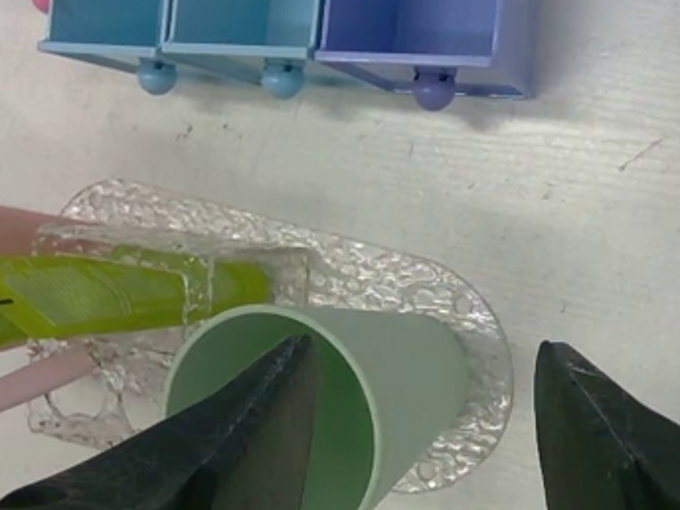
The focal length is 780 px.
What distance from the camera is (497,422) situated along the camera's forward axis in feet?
1.182

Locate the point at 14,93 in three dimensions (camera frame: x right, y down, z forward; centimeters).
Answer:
(-19.8, -9.9, 50.3)

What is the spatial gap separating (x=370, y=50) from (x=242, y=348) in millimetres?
148

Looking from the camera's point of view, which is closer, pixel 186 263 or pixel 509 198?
pixel 186 263

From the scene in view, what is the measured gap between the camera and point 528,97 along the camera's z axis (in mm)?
349

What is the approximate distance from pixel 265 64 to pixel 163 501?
11.64 inches

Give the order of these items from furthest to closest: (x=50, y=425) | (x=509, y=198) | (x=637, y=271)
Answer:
(x=50, y=425)
(x=509, y=198)
(x=637, y=271)

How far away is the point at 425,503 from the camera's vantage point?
0.381 m

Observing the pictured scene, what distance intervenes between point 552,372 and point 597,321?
230 millimetres

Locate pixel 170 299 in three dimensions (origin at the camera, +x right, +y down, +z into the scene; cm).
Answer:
(-6.9, 1.9, 33.4)

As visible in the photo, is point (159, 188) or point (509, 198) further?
point (159, 188)

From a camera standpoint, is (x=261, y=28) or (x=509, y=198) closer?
(x=509, y=198)

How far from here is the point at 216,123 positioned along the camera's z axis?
1.421 feet

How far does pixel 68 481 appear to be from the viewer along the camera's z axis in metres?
0.084

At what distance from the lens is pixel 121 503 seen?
74mm

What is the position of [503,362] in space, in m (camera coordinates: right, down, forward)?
(0.076, 0.050, 0.358)

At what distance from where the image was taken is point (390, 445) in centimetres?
25.0

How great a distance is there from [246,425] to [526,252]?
0.273 m

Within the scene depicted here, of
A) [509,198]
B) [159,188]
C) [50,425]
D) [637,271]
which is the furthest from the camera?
[159,188]

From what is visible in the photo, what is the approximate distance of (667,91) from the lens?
32.2 cm

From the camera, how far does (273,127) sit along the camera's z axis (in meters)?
0.416

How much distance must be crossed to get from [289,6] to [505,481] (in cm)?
26.0

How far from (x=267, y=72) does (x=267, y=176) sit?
0.236 feet
